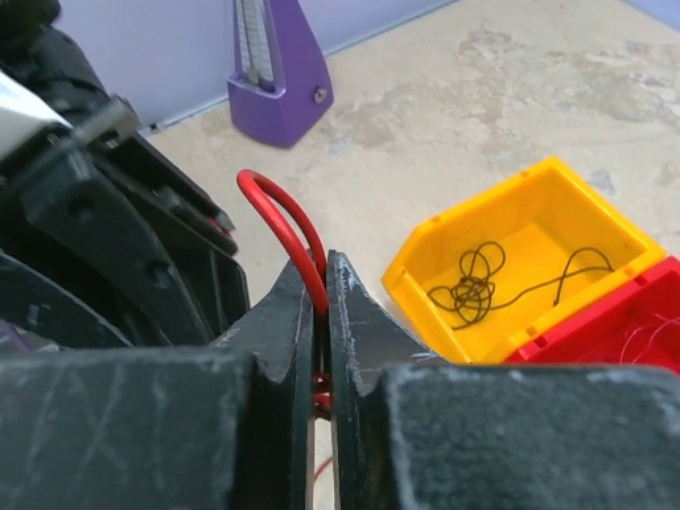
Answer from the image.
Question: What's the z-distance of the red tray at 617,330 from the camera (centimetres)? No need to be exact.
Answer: 40 centimetres

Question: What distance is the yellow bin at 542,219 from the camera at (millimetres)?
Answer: 487 millimetres

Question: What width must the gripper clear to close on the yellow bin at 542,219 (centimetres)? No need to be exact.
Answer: 12 centimetres

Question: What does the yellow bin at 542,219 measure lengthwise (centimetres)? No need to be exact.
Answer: 18 centimetres

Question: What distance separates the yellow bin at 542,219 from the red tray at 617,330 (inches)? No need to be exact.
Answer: 5 inches

